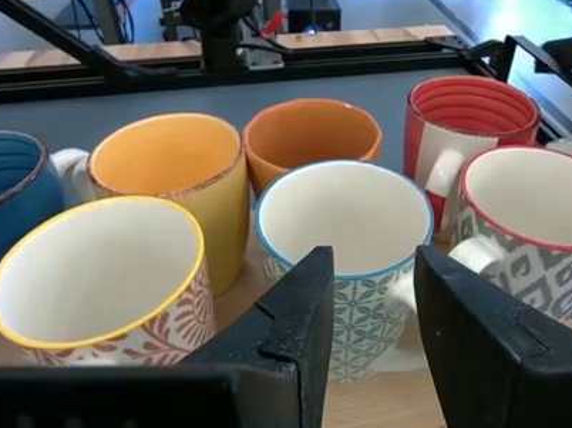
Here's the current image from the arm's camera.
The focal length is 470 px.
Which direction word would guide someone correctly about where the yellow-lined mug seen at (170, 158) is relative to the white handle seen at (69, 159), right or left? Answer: Right
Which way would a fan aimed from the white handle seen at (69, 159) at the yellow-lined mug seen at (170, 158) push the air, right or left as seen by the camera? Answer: Right
